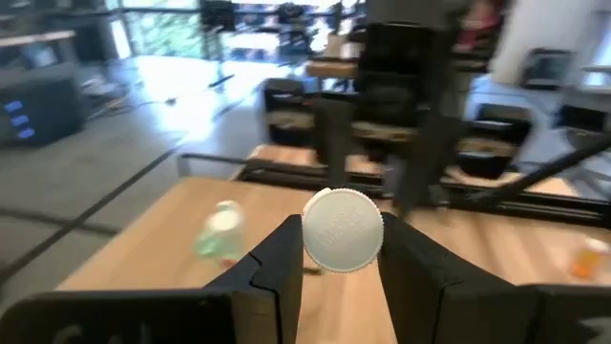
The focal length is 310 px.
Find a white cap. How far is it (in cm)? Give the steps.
Pixel: (342, 224)
Edges: (342, 189), (342, 271)
Size in pixels = 271 - 189 = 82 px
Physical size: about 2.6 cm
Distance = focal length * physical size / size in pixels = 310 * 2.6 / 82 = 9.8 cm
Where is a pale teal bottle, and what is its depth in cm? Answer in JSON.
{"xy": [225, 220], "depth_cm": 25.7}
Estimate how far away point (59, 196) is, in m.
2.011
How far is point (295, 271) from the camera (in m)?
0.086
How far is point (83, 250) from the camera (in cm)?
159.9
